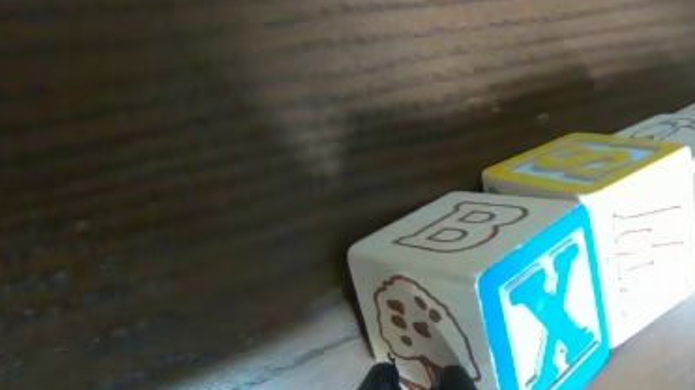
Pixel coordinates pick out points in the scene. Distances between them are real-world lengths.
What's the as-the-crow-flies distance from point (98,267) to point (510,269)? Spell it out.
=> six centimetres
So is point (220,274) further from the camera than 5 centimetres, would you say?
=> yes
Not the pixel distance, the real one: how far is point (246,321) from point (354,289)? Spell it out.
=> two centimetres
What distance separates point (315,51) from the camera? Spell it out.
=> ten centimetres
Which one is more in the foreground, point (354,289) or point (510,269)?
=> point (510,269)
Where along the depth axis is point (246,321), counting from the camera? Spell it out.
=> eleven centimetres
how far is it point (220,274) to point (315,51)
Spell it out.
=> four centimetres
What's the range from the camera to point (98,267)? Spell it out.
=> nine centimetres
